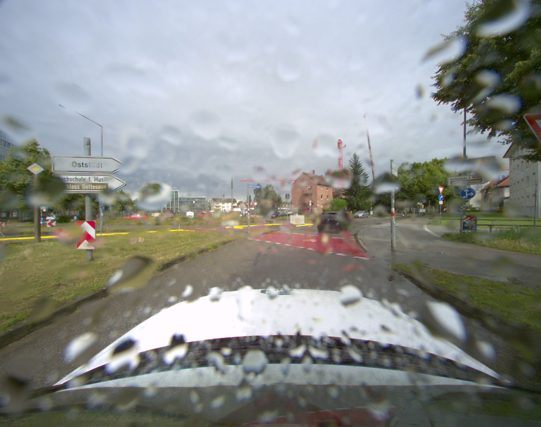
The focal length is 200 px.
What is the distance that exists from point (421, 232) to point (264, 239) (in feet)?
34.5

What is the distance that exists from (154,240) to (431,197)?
15.2 metres

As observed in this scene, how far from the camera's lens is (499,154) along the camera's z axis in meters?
2.99

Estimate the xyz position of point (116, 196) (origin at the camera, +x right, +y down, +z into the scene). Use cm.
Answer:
(-458, -44, 589)

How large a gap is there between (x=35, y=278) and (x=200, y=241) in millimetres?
5531

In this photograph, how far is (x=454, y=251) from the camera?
282 inches

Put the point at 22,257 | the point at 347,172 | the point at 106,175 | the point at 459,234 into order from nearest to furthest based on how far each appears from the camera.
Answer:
the point at 106,175
the point at 22,257
the point at 459,234
the point at 347,172

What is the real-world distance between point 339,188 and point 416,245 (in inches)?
2434

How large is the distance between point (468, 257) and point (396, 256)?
2.06 meters

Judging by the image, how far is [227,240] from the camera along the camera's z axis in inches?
388

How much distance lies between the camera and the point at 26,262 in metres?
5.55

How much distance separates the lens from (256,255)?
6.97m

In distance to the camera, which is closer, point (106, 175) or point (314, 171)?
point (106, 175)

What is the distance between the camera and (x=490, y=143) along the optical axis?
303 cm

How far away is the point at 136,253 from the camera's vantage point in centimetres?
650

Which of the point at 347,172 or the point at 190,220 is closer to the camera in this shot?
the point at 190,220

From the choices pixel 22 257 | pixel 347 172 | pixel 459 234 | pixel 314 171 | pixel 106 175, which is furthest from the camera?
pixel 314 171

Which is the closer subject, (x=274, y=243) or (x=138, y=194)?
(x=138, y=194)

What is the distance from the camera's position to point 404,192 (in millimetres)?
62021

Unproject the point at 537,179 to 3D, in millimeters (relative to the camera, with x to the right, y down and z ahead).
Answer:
(31212, -3831, 23963)

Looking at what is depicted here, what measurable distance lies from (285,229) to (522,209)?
40.5m

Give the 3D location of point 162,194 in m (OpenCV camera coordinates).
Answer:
(-3.27, -0.52, 5.92)

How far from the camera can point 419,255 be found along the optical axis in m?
6.76
